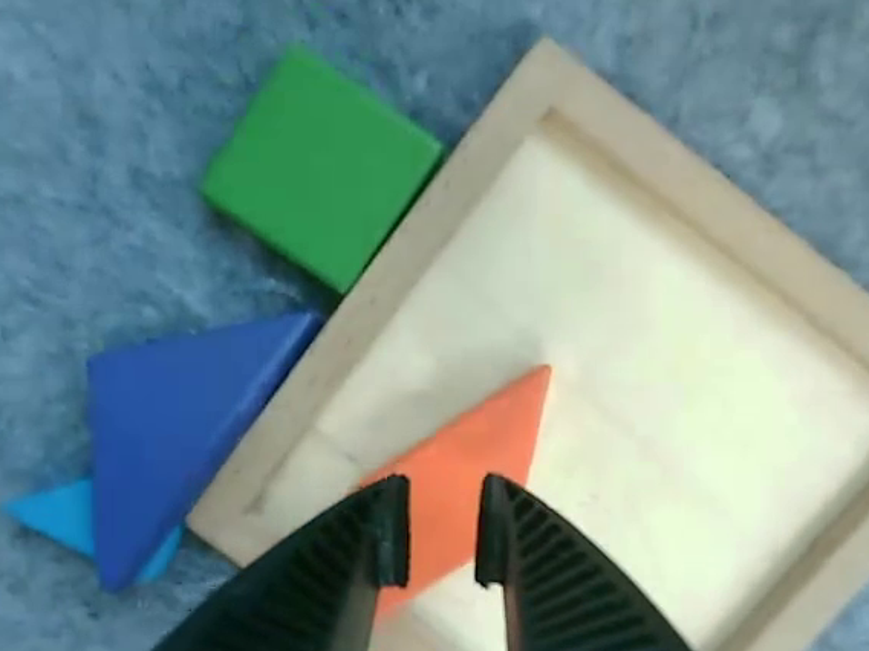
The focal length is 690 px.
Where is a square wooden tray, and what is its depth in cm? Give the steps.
Pixel: (387, 286)
Endpoints: (361, 278), (831, 623)
Apparent size = √((831 − 361)² + (623 − 278)²) = 583 px
True size ≈ 12.1 cm
Depth = focal length × true size / apparent size = 690 × 12.1 / 583 = 14.3 cm
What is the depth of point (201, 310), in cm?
14.6
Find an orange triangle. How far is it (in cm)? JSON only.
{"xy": [475, 443], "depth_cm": 14.2}
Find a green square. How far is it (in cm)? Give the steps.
Pixel: (322, 164)
Endpoints: (245, 116), (396, 222)
Apparent size = √((396 − 245)² + (222 − 116)²) = 184 px
True size ≈ 3.5 cm
Depth = focal length × true size / apparent size = 690 × 3.5 / 184 = 13.1 cm
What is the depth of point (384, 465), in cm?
14.6
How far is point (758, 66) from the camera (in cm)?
13.9
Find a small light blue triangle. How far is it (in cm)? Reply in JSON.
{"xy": [54, 512], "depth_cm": 14.2}
